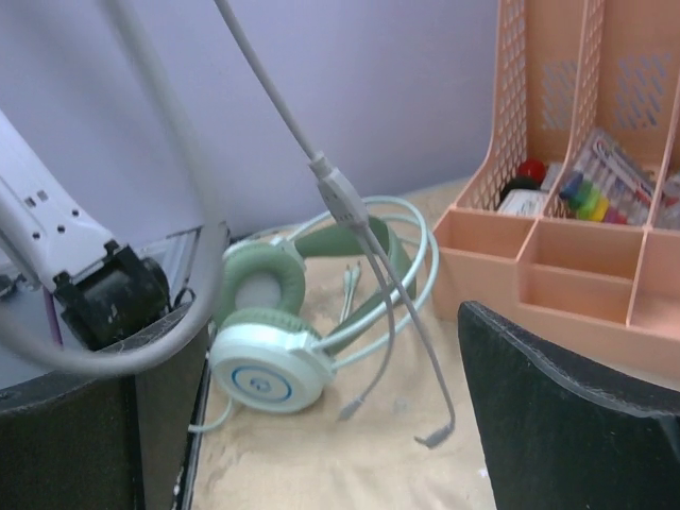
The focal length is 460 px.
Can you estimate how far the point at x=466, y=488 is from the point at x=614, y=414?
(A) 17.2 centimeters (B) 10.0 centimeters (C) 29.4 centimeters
C
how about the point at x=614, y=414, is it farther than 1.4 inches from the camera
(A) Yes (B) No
A
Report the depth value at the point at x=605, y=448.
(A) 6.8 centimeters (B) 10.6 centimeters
A
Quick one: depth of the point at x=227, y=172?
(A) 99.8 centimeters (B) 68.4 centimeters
B
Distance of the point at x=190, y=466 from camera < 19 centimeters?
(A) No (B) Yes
A
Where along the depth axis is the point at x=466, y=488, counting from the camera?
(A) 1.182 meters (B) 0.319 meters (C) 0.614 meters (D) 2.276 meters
B
